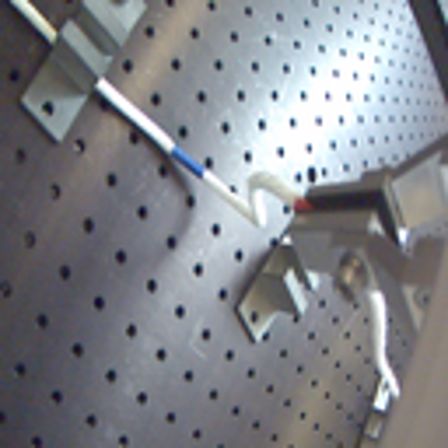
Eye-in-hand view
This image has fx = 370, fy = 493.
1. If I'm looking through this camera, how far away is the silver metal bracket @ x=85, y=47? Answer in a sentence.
Looking through the camera, the silver metal bracket @ x=85, y=47 is about 0.168 metres away.
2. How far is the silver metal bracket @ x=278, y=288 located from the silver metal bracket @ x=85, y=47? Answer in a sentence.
The distance separating the silver metal bracket @ x=278, y=288 and the silver metal bracket @ x=85, y=47 is roughly 0.178 metres.
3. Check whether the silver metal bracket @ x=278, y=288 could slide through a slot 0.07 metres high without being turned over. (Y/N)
Y
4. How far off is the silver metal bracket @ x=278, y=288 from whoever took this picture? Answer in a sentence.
Measured from the camera, the silver metal bracket @ x=278, y=288 is 0.265 metres away.
